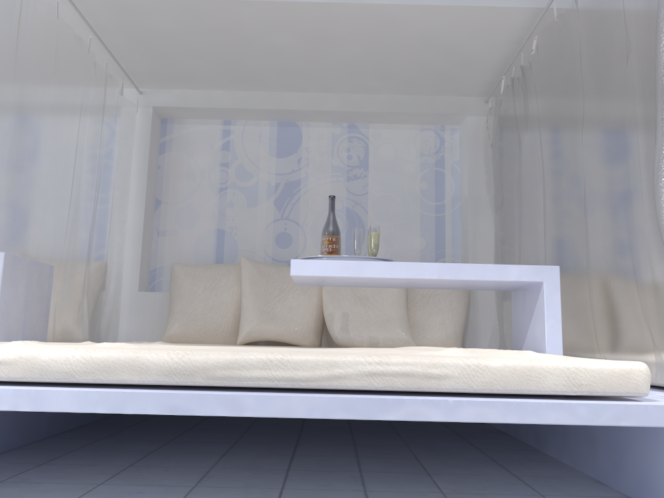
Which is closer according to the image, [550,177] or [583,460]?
[583,460]

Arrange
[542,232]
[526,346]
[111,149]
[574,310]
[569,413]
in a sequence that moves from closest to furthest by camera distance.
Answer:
[569,413]
[574,310]
[526,346]
[542,232]
[111,149]

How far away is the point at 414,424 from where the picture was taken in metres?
3.12

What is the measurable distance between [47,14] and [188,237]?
1.60 metres

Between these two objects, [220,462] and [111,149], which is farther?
[111,149]

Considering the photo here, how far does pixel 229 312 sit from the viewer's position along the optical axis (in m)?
3.30

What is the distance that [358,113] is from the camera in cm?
370

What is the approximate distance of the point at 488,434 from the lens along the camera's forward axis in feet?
9.25

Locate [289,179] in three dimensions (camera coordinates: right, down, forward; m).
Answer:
(-0.28, -0.46, 3.79)

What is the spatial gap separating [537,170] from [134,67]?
2.35 m

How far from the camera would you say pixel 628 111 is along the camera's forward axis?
1.87 metres

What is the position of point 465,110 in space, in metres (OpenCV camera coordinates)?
(0.85, -0.88, 3.66)

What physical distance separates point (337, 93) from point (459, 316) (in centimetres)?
159

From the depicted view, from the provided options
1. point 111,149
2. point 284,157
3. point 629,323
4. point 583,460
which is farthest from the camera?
point 284,157

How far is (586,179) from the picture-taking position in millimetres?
2169

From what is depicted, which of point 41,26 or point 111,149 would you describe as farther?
point 111,149

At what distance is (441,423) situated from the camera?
3.17 m

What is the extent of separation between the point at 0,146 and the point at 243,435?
1564 mm

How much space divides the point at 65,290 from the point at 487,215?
7.90ft

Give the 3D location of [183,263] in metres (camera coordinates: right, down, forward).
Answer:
(-0.90, 0.09, 3.51)

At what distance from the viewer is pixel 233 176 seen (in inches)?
149

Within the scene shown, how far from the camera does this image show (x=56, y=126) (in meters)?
2.59

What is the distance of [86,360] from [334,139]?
8.78ft
